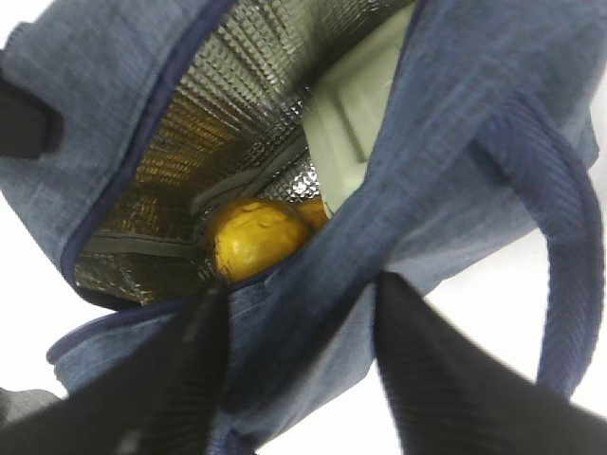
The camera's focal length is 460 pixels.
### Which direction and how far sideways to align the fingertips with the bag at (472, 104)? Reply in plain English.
Estimate: 4.0 cm to the right.

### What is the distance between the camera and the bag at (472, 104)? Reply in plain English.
It's roughly 10.9 cm from the lens.

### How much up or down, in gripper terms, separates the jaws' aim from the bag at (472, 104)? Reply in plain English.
It's 5.1 cm up.

